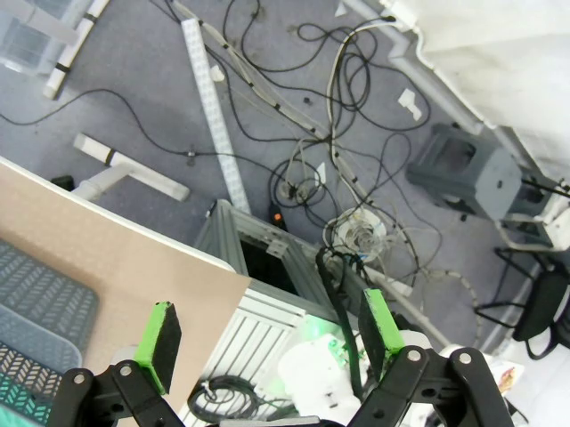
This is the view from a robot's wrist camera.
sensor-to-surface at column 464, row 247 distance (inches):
66.7
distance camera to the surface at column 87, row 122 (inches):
42.0
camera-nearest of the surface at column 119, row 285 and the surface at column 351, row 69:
surface at column 119, row 285
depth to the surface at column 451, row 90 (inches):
49.8
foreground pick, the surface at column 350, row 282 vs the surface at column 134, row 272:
surface at column 134, row 272
